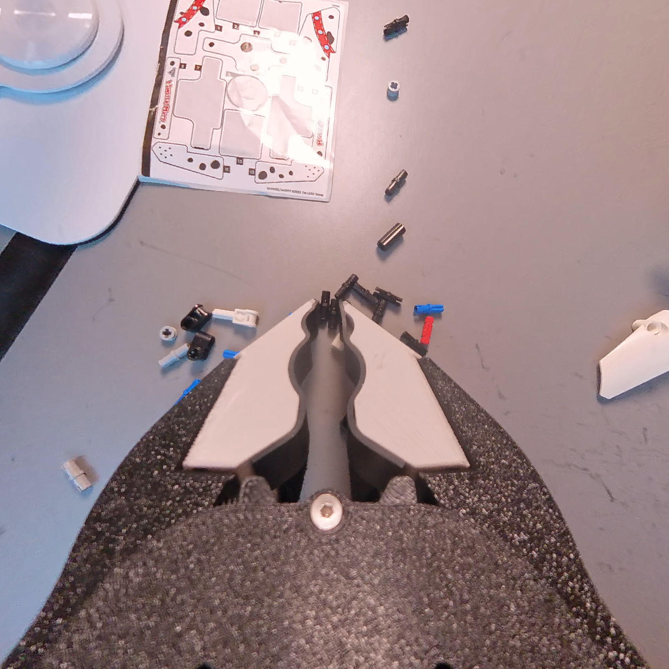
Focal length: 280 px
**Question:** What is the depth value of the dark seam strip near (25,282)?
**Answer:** 5.9 in

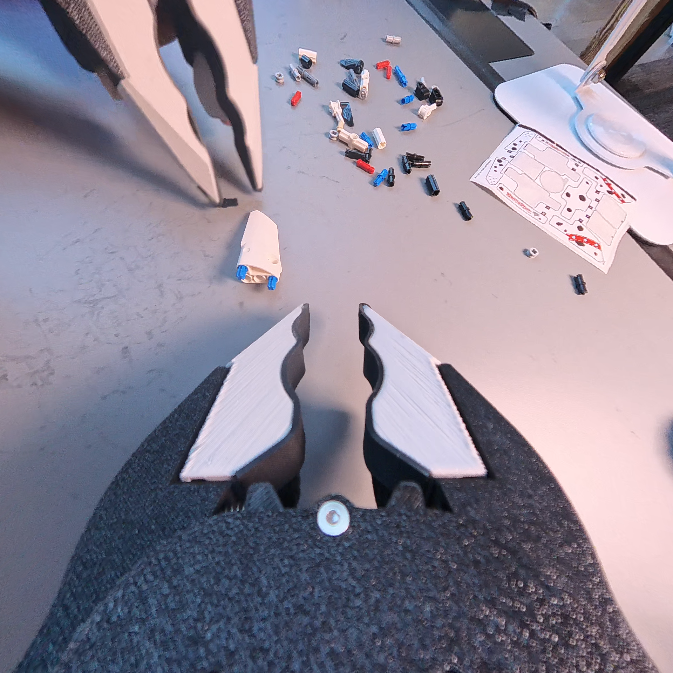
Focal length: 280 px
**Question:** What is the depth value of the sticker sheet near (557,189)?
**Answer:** 9.9 in

